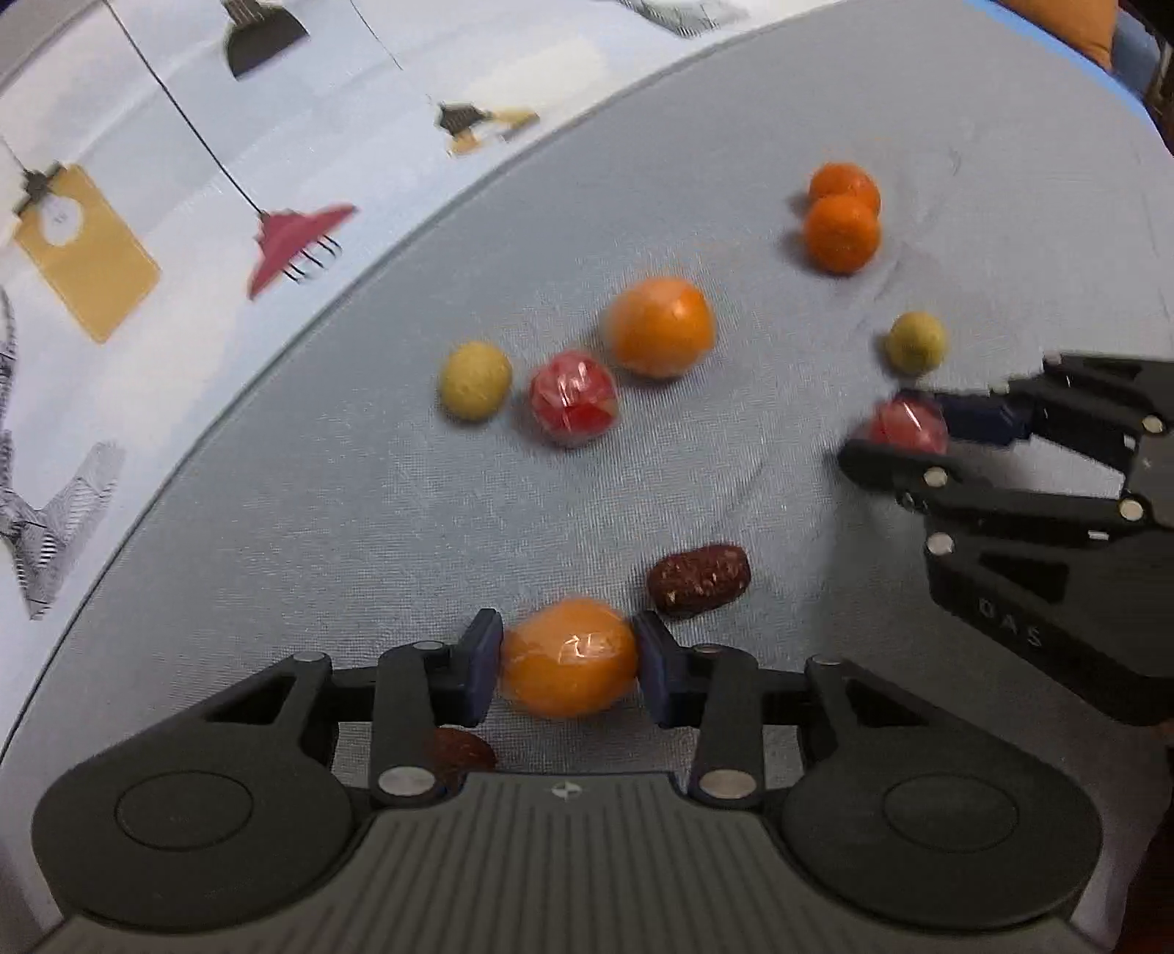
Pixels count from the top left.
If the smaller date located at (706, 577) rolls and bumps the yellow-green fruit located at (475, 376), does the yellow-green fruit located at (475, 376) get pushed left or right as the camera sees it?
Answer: Left.
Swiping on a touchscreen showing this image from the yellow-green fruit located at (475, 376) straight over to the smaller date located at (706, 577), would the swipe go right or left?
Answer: Right.
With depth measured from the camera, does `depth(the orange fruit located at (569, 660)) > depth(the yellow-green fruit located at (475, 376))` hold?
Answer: No.
